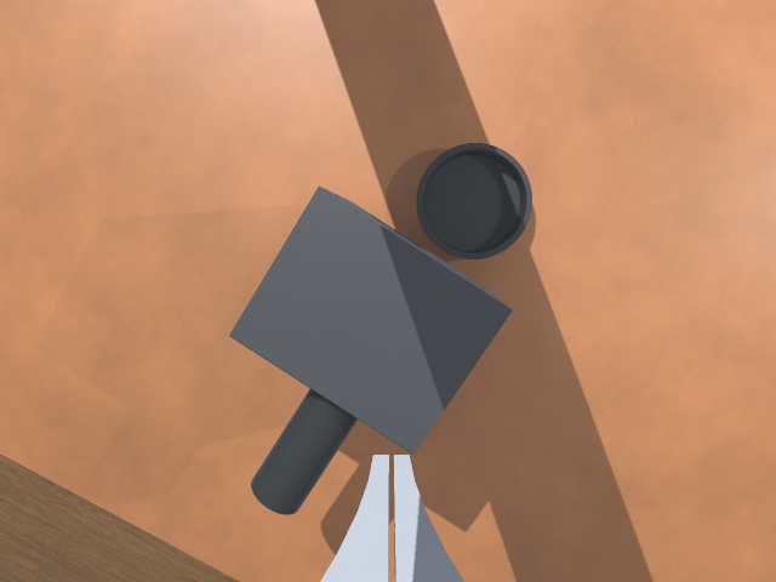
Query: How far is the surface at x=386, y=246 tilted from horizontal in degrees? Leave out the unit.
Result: 0
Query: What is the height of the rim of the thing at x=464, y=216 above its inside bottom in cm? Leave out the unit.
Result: 1.0
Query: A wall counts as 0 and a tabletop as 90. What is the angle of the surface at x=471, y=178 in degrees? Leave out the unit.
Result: 90
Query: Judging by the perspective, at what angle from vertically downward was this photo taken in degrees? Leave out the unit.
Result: 8
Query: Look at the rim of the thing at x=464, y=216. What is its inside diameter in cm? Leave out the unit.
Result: 5.3
